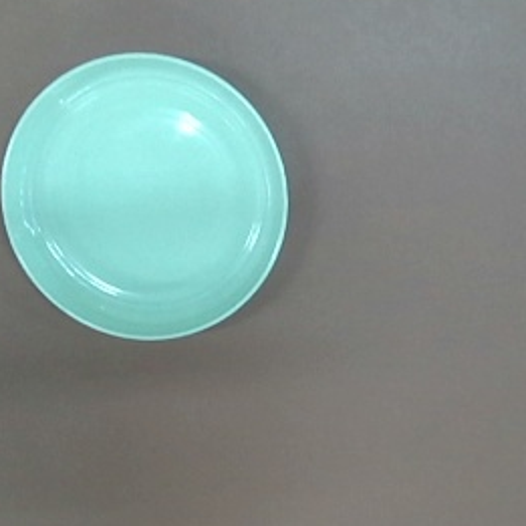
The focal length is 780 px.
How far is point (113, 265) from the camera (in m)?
0.574
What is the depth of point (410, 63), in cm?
54.3
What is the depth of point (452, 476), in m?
0.630
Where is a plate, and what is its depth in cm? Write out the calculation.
Pixel: (144, 172)
Edges: (3, 196), (287, 196)
Apparent size = 287 − 3 = 284 px
Physical size ≈ 19.7 cm
Depth = focal length × physical size ÷ apparent size = 780 × 19.7 ÷ 284 = 54.1 cm
